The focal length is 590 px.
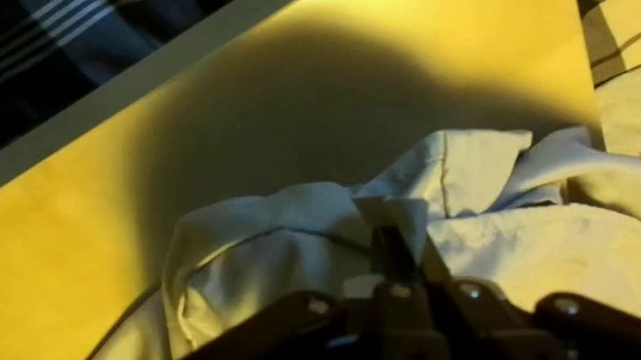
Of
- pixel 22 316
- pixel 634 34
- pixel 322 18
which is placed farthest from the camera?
pixel 634 34

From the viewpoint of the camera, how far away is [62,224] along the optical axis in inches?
11.14

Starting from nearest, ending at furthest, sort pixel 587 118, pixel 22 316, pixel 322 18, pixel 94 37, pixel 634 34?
pixel 322 18, pixel 22 316, pixel 587 118, pixel 94 37, pixel 634 34

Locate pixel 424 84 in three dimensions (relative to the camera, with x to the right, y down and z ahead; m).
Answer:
(0.053, -0.049, 0.305)

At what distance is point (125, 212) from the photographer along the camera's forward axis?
0.29 metres

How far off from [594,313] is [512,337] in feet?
0.08

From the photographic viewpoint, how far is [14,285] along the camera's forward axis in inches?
11.45

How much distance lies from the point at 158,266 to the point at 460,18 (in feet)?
0.66

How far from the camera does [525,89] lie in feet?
1.07

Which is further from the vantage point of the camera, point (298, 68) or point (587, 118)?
point (587, 118)

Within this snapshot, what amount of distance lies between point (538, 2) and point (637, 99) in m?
0.72

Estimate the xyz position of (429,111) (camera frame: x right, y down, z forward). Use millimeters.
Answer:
(57, -36, 315)

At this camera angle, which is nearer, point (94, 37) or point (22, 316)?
point (22, 316)

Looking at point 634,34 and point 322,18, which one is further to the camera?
point 634,34

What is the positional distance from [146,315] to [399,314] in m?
0.23

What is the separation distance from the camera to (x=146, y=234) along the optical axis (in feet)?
0.99

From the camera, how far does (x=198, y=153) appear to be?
28.6cm

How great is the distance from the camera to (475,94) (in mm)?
318

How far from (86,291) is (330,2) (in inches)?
7.65

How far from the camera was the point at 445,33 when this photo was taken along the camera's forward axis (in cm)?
29.4

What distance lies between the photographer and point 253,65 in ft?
0.89

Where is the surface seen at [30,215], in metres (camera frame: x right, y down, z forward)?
(-0.140, 0.017, 0.276)

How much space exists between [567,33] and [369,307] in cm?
24.5
